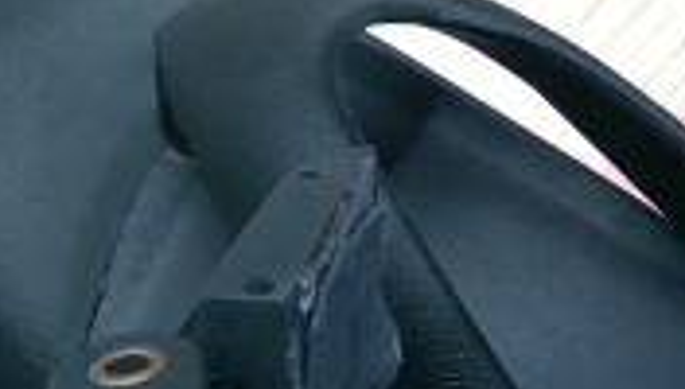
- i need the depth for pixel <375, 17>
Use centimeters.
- 14.4 cm
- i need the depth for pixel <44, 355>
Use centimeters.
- 15.9 cm
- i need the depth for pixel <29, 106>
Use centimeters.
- 18.2 cm
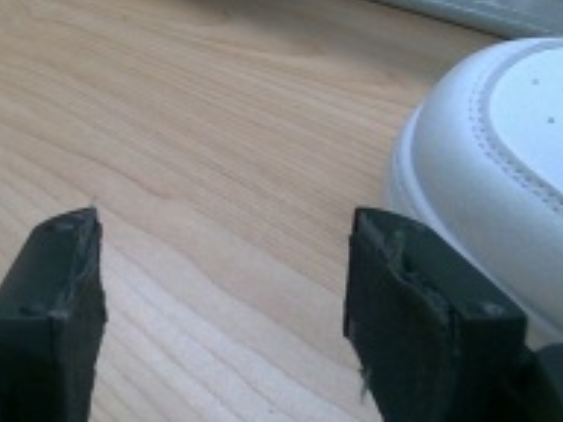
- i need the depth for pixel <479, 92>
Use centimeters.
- 17.5 cm
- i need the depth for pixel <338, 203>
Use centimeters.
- 22.6 cm
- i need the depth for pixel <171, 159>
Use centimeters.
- 24.4 cm
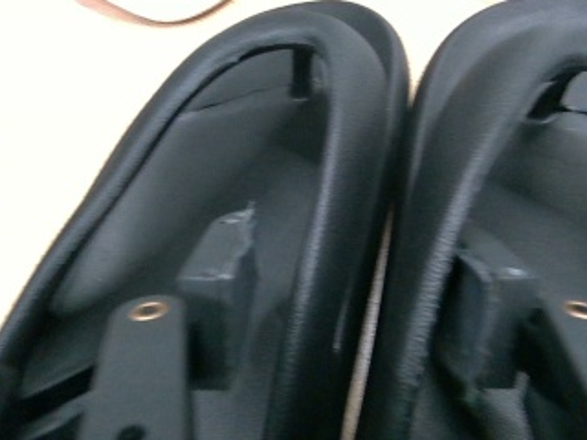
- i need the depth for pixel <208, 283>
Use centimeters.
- 7.3 cm
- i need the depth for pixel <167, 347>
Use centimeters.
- 6.1 cm
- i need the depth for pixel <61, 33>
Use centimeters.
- 26.1 cm
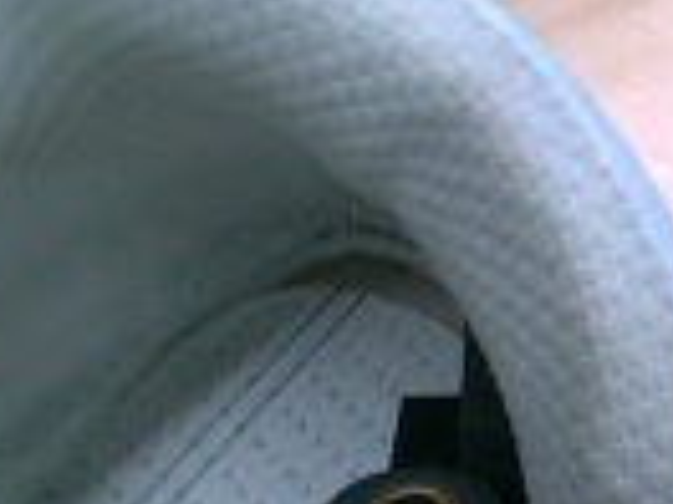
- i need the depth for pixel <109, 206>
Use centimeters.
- 10.8 cm
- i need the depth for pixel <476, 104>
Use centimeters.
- 7.3 cm
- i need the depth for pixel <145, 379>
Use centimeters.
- 14.5 cm
